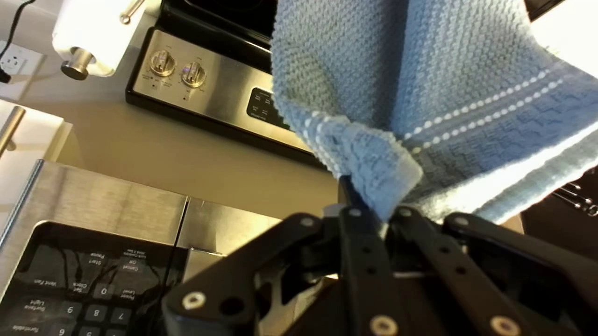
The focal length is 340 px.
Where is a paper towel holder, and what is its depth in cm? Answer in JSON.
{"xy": [73, 66], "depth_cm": 56.5}
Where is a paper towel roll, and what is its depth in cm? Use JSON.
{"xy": [90, 29], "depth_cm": 57.5}
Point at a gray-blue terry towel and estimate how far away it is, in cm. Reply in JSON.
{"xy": [432, 105], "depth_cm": 16.4}
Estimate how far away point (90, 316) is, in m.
0.327
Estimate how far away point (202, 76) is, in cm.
77.6
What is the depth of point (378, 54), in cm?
17.3
